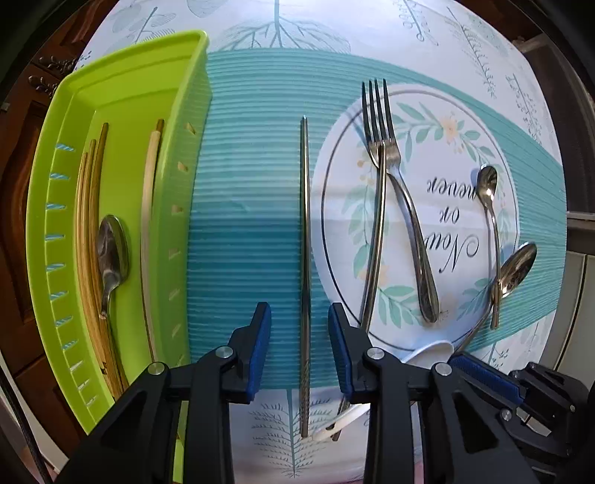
* **the surface at (274, 289) distance from viewpoint:** 124 millimetres
* **the surface at (179, 78) camera depth:** 89 millimetres
* **depth to the surface at (221, 162):** 113 millimetres
* **the surface at (275, 66) depth (from camera):** 107 millimetres
